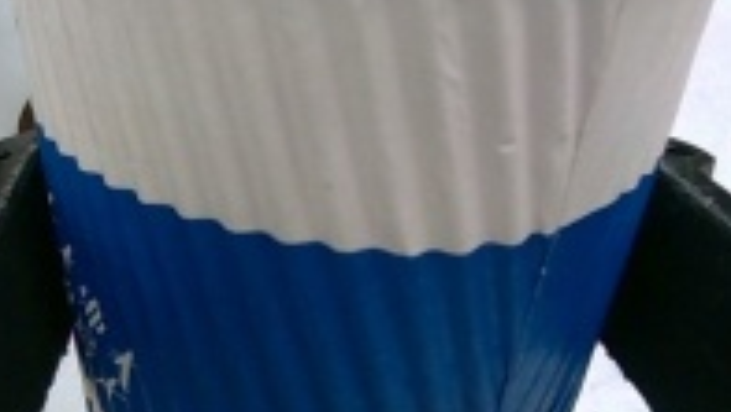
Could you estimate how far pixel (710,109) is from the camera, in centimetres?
38.5 centimeters

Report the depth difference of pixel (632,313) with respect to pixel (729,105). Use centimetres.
-28.5 centimeters

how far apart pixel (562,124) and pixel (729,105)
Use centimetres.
35.5 centimeters

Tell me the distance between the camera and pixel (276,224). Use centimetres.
6.7 centimeters

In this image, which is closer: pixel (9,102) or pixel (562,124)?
pixel (562,124)

